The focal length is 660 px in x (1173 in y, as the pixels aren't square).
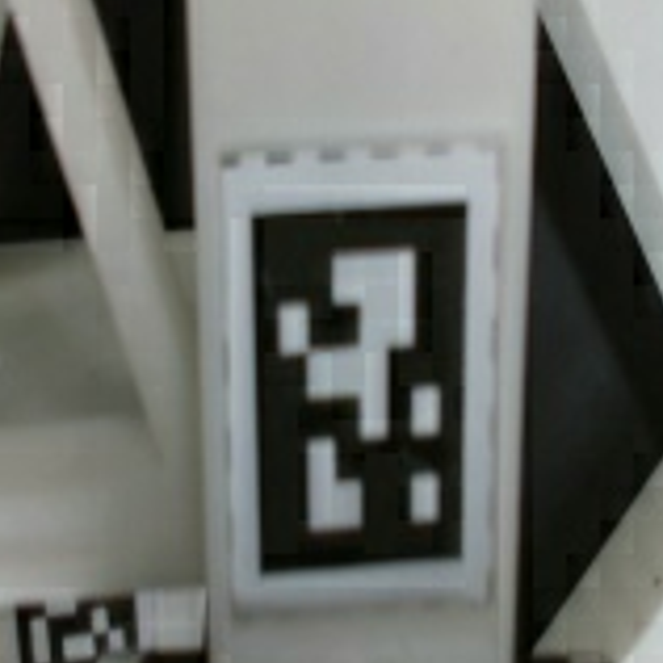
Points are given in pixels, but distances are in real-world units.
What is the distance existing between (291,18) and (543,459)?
17.3 centimetres

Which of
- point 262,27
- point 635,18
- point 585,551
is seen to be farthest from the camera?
point 585,551

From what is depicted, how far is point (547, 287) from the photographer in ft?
0.684

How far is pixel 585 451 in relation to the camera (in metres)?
0.218

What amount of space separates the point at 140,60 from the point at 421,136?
0.144 metres

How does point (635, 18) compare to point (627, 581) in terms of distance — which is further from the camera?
point (627, 581)

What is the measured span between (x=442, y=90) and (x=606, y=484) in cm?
17.8

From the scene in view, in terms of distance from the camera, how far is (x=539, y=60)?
198 millimetres

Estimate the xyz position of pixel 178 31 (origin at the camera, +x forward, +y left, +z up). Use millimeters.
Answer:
(190, 44, 49)

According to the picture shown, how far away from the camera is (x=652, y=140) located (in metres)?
0.176

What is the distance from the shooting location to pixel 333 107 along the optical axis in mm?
64

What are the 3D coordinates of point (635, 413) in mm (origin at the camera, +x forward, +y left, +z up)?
(217, -97, -15)

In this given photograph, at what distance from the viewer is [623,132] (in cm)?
18.3

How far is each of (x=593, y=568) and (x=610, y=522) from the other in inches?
0.40

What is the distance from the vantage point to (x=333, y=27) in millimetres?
64

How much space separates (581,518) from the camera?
22.1cm

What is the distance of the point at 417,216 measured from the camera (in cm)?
6.5

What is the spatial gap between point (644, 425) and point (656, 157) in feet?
0.201

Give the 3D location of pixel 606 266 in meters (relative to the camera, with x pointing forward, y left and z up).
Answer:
(0.210, -0.085, 0.011)

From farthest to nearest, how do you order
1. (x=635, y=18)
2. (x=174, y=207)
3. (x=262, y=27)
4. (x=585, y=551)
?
(x=585, y=551) > (x=174, y=207) > (x=635, y=18) > (x=262, y=27)

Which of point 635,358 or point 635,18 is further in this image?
point 635,358

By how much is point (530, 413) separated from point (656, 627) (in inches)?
1.93

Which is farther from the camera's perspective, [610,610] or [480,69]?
[610,610]
